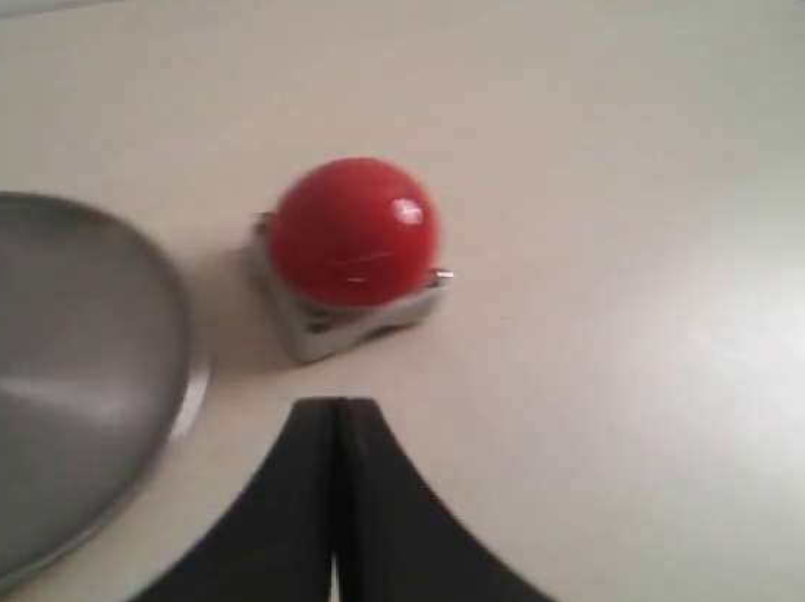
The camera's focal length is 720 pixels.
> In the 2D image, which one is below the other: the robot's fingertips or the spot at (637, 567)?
the spot at (637, 567)
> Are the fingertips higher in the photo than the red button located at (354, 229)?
no
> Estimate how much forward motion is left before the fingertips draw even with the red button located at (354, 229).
218 mm
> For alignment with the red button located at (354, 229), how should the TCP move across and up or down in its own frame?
8 mm right and 33 mm down
